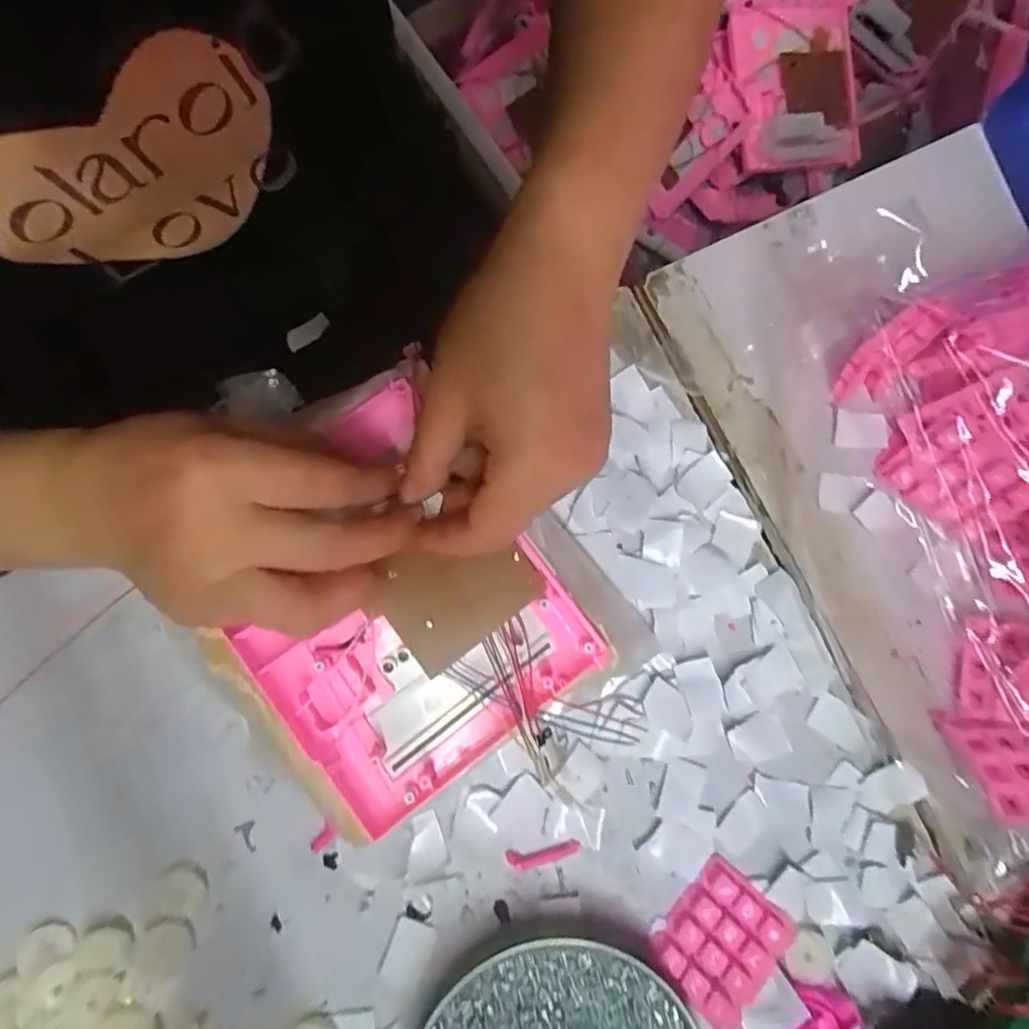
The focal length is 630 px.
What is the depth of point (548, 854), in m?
0.311
